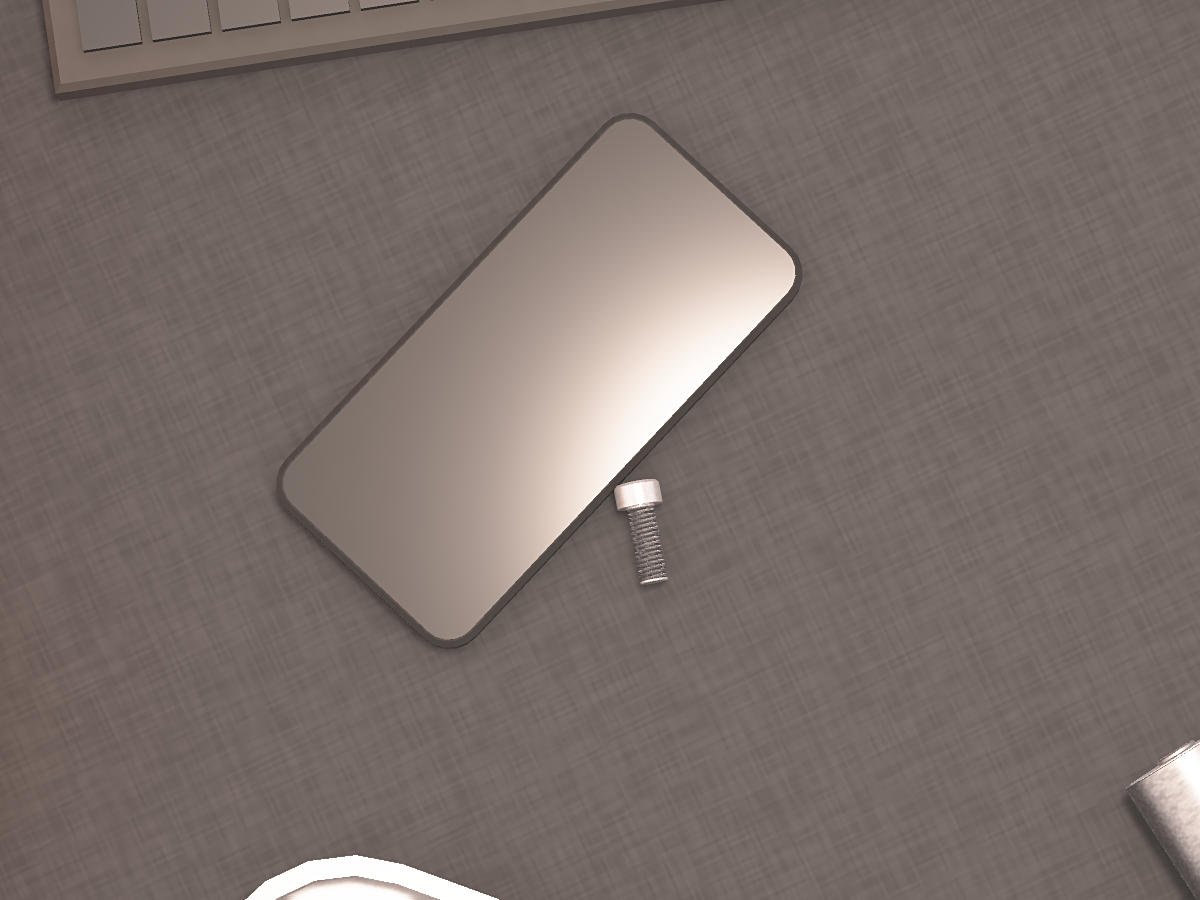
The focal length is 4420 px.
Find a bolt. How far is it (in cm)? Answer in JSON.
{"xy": [643, 526], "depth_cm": 118.9}
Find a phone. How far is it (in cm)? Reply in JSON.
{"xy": [539, 380], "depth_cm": 119.5}
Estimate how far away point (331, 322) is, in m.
1.205
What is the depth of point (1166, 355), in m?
1.203
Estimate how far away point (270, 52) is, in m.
1.200
